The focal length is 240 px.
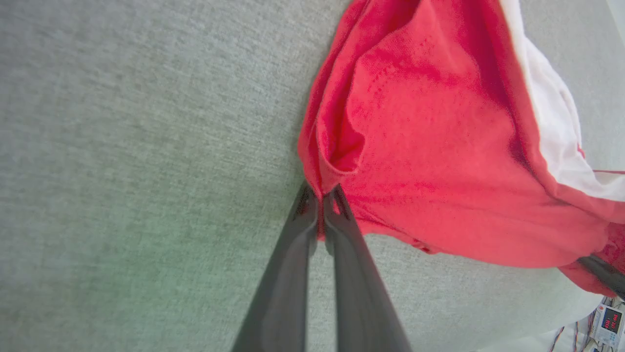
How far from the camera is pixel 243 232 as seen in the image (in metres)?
0.116

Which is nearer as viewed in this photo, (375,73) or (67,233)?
(67,233)

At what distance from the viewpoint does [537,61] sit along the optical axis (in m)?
0.155

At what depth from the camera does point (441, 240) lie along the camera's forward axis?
0.158 metres

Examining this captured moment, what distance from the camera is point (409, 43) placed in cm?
12.3

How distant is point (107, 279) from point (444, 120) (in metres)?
0.188

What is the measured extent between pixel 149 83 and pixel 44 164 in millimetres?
46

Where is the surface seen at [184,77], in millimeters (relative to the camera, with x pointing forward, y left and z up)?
(95, 49, 36)

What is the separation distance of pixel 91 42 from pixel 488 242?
25.3 centimetres

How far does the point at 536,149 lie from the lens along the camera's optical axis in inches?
6.35

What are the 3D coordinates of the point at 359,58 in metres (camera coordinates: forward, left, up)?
(0.119, -0.025, 0.054)

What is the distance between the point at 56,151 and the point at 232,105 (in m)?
0.065

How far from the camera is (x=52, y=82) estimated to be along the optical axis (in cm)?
7.8

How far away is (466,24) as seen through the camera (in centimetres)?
13.6

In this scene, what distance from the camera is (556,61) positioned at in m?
0.175

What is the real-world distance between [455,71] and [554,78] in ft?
0.308

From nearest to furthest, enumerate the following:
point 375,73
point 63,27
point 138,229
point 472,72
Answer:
1. point 63,27
2. point 138,229
3. point 375,73
4. point 472,72

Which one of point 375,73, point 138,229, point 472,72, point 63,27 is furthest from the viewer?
point 472,72

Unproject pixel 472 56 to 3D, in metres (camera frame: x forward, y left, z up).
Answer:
(0.143, -0.099, 0.068)

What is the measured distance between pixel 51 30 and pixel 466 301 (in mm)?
295

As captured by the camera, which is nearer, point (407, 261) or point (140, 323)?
point (140, 323)

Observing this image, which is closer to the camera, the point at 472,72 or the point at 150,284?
the point at 150,284

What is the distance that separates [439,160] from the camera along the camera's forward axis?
0.142m
